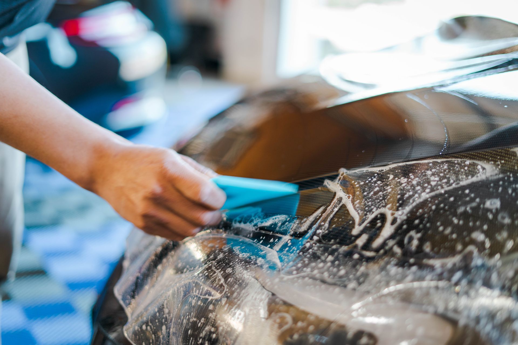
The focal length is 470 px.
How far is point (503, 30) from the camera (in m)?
0.59
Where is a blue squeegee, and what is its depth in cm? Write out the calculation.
Position in the image: (252, 190)
Opposite edges: (212, 179), (297, 190)
Span in the image = √((297 - 212)² + (190 - 179)²) = 86 px
True span ≈ 8.5 cm
Depth = focal length × true span / span in the image = 470 × 8.5 / 86 = 46.5 cm
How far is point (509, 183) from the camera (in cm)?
39.3
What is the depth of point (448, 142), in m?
0.45
